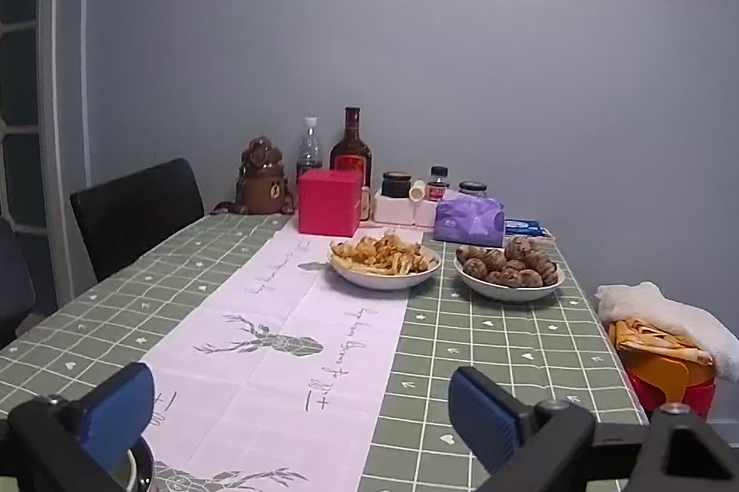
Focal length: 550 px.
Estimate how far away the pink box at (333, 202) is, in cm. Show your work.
Actual span ≈ 13.0 cm
Endpoints: (298, 201), (360, 204)
Span in pixels = √((360 − 298)² + (204 − 201)²) = 62 px
Depth = focal length × actual span ÷ span in pixels = 550 × 13.0 ÷ 62 = 115.3 cm
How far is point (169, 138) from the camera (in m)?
1.46
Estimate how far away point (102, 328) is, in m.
0.73
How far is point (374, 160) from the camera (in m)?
1.34
